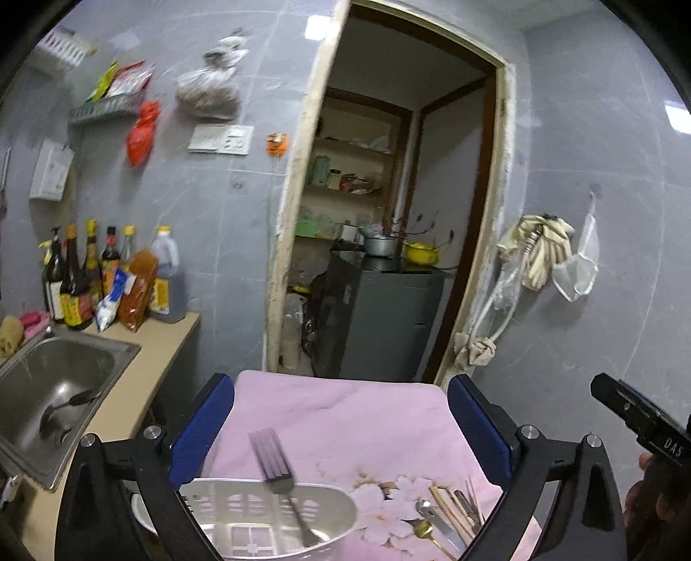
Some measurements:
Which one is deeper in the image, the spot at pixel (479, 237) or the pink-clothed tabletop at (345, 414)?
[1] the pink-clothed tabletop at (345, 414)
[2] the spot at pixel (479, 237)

[2] the spot at pixel (479, 237)

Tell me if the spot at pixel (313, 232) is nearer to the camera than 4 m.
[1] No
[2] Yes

[2] Yes

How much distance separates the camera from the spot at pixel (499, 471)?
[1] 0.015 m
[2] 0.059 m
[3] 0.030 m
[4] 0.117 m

[2] 0.059 m

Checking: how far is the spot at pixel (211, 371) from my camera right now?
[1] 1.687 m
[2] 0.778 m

[2] 0.778 m

